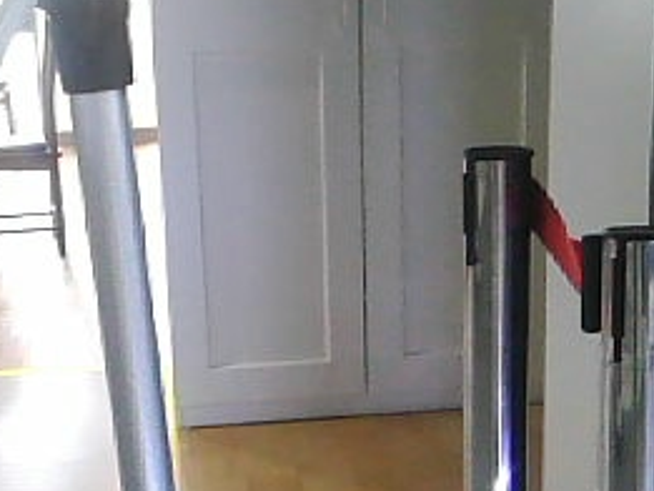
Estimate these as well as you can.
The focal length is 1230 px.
- Using depth, how far is the spot at pixel <166, 484> from the spot at pixel <294, 58> (feet)?
- around 6.3ft
- Does the photo show a red belt?
- yes
